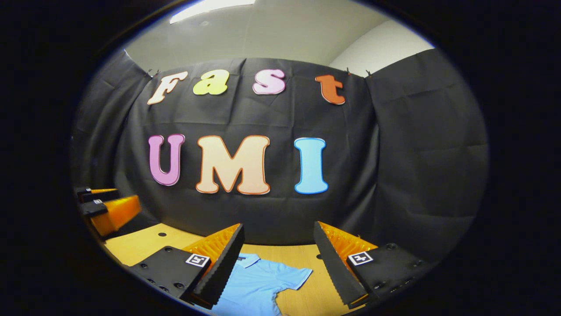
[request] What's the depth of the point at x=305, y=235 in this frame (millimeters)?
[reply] 609 millimeters
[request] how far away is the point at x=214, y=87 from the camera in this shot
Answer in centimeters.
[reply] 65.9 centimeters
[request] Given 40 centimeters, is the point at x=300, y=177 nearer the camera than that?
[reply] no
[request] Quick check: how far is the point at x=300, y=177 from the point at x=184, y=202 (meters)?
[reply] 0.595 meters
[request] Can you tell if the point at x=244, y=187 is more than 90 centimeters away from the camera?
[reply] no
